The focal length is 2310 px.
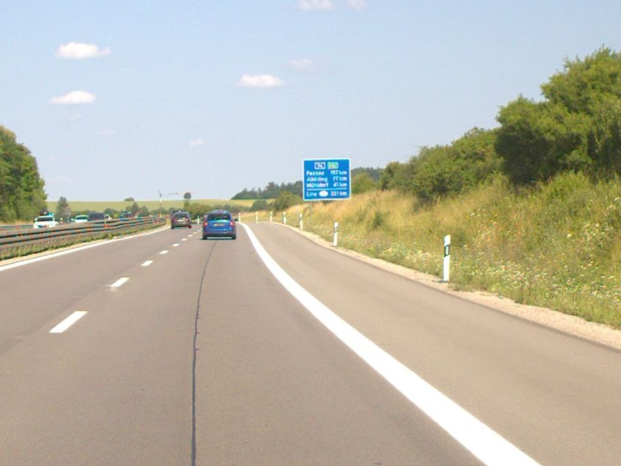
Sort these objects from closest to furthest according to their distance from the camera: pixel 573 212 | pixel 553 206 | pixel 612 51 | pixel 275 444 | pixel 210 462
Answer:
pixel 210 462 < pixel 275 444 < pixel 573 212 < pixel 553 206 < pixel 612 51

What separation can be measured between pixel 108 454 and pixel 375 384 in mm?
6211

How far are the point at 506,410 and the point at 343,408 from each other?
50.0 inches

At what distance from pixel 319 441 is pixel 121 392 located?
402cm

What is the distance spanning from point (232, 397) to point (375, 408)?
1.46 meters

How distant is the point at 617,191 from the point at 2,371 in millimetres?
39500

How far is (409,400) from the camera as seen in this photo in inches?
749

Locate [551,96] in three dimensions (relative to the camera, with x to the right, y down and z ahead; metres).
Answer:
(7.73, -4.37, 74.61)

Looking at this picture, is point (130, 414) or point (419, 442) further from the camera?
point (130, 414)

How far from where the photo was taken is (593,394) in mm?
19684

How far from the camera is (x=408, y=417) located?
17437 mm

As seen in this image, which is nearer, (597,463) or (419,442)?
(597,463)

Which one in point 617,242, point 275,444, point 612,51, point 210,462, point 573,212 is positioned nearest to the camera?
point 210,462

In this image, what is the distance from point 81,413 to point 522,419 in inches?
130

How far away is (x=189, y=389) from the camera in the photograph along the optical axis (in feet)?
65.0

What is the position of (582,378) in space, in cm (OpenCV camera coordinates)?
(252, 134, 2155)

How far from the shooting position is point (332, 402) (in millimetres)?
18618

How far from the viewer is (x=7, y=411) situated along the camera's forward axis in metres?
17.4

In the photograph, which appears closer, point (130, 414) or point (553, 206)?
point (130, 414)

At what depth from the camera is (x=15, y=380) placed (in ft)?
67.8

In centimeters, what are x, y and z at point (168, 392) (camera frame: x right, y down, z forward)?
(-118, 133, 1927)

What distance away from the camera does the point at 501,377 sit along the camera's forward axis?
2151 centimetres

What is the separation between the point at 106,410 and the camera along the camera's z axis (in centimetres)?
1758
